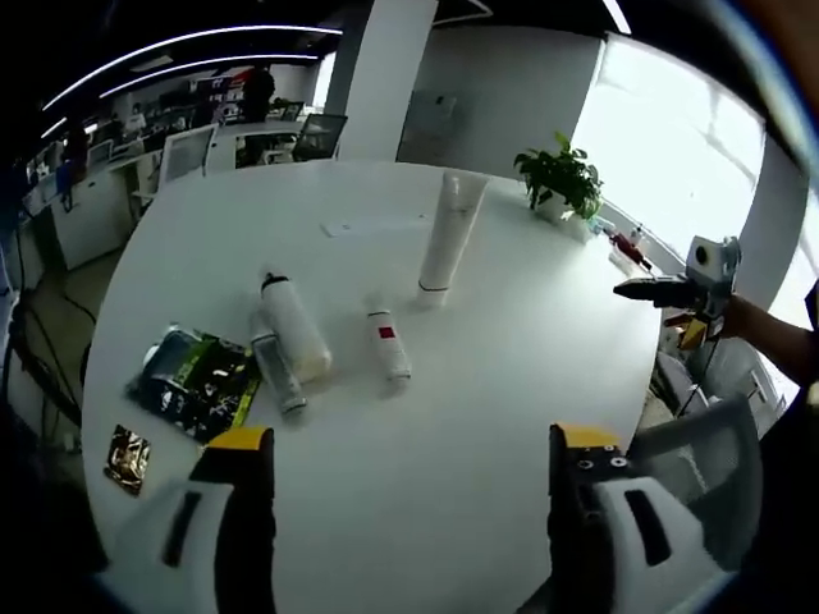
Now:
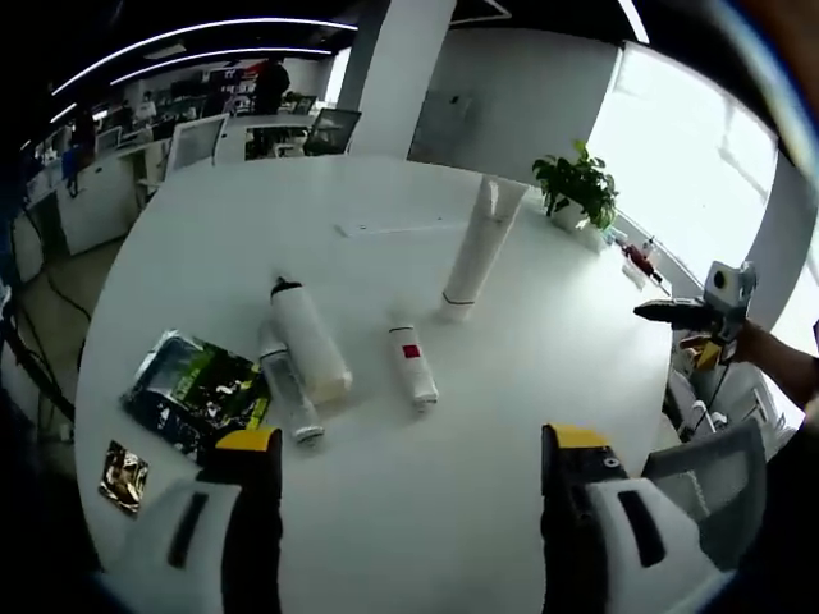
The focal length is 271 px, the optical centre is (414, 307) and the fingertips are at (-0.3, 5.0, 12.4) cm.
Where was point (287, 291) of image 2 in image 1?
[275, 284]
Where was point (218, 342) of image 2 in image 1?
[214, 332]
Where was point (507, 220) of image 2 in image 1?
[471, 210]
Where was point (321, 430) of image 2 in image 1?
[305, 401]
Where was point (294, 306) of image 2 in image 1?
[282, 297]
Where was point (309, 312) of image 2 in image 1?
[295, 302]
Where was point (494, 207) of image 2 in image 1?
[457, 199]
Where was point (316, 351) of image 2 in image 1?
[301, 335]
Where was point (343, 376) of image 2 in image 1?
[325, 355]
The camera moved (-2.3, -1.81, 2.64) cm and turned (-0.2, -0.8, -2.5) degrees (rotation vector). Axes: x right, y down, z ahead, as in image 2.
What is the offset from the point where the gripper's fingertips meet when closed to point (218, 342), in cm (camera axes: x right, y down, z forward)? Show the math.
Same point in image 1: (214, 332)
Lens distortion: too large to triangulate
Depth ≈ 23.0 cm
Right of the camera ≈ -20.8 cm
Down from the camera ≈ 3.7 cm
From the fingertips = (right, down, depth) - fingertips = (-20.8, 3.7, 23.0) - (-0.3, 5.0, 12.4) = (-20.5, -1.3, 10.6) cm
Between the fingers? no
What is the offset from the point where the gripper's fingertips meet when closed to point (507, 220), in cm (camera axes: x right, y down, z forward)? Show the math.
Same point in image 1: (471, 210)
Lens distortion: too large to triangulate
Depth ≈ 26.1 cm
Right of the camera ≈ 9.7 cm
Down from the camera ≈ -9.1 cm
From the fingertips = (right, down, depth) - fingertips = (9.7, -9.1, 26.1) - (-0.3, 5.0, 12.4) = (10.0, -14.1, 13.7) cm
Between the fingers? no
